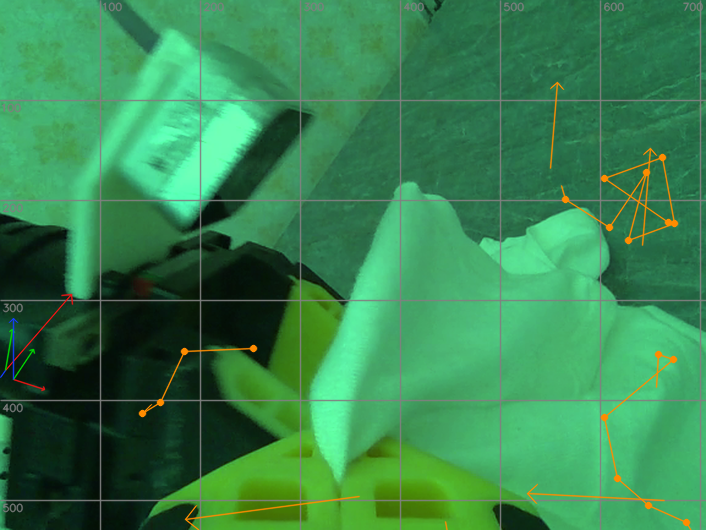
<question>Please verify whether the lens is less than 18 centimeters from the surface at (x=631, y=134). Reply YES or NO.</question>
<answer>NO</answer>
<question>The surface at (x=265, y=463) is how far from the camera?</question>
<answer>7.4 centimeters</answer>
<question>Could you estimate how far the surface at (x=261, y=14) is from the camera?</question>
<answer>67.4 centimeters</answer>
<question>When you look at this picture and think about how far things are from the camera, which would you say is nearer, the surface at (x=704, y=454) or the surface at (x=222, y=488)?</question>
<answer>the surface at (x=222, y=488)</answer>
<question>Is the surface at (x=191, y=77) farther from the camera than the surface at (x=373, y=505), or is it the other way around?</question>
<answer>the surface at (x=191, y=77)</answer>
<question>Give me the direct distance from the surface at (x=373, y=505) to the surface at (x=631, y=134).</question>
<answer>39.6 centimeters</answer>
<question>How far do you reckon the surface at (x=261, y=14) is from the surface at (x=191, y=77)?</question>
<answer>64.9 centimeters</answer>
